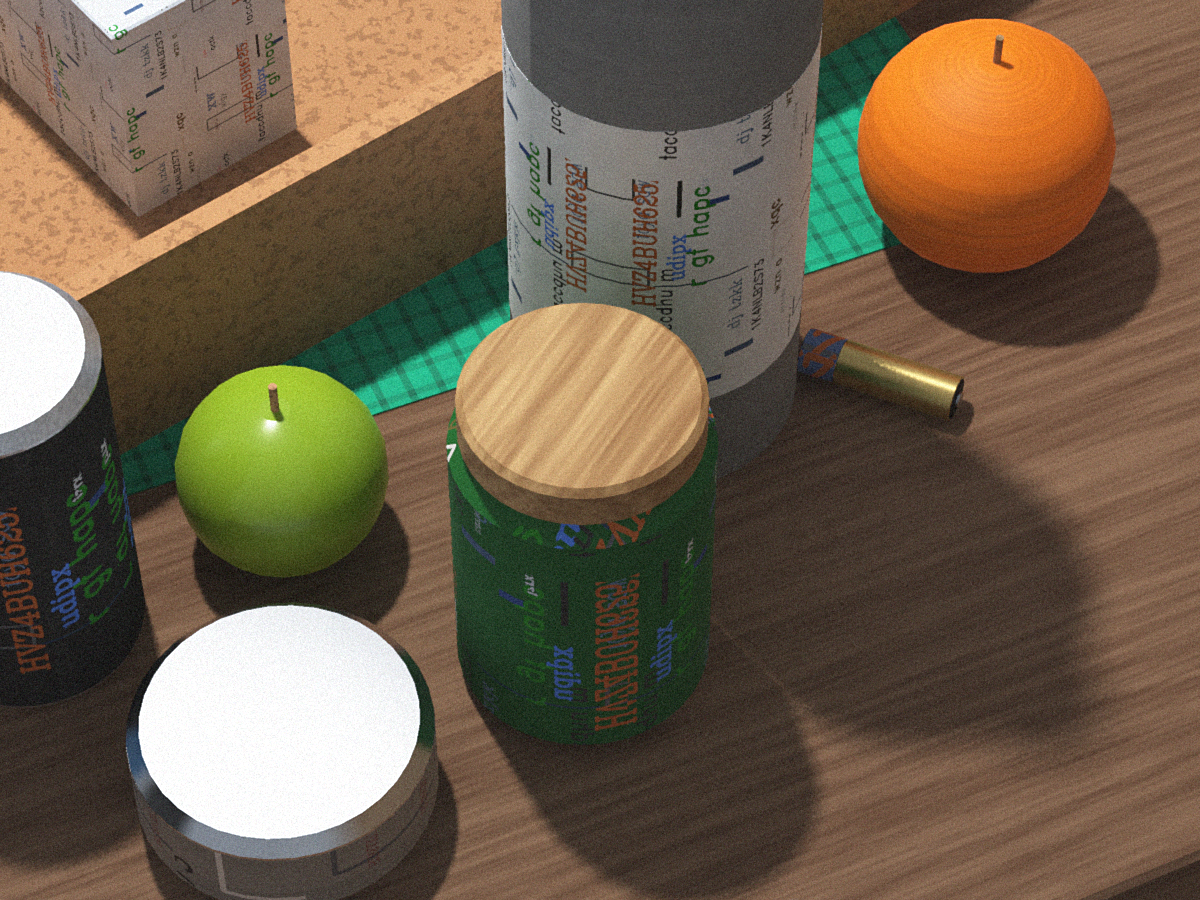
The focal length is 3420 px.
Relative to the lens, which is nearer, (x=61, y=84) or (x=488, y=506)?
(x=488, y=506)

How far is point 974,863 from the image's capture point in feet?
3.121

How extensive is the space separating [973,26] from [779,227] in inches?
5.22

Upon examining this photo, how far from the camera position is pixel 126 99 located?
105.7cm

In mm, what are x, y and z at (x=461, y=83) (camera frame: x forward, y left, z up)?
(1035, 42, 111)

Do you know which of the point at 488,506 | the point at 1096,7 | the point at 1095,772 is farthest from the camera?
the point at 1096,7

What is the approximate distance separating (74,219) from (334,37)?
4.52 inches

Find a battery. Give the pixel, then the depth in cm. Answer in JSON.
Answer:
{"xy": [880, 374], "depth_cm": 104.6}

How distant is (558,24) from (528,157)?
0.203 ft

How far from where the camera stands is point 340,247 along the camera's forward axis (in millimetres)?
1044

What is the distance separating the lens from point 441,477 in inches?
40.80

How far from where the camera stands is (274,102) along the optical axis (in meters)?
1.105

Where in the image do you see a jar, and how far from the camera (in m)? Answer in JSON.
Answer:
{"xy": [582, 522], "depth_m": 0.892}

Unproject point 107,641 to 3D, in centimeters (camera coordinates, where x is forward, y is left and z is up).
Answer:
(97.4, 14.0, -5.4)

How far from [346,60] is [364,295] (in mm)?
111

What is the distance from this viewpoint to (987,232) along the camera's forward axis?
104.4cm

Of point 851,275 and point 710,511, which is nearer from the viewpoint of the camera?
point 710,511

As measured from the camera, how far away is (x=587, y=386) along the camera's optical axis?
0.906 meters

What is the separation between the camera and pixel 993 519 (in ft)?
3.368
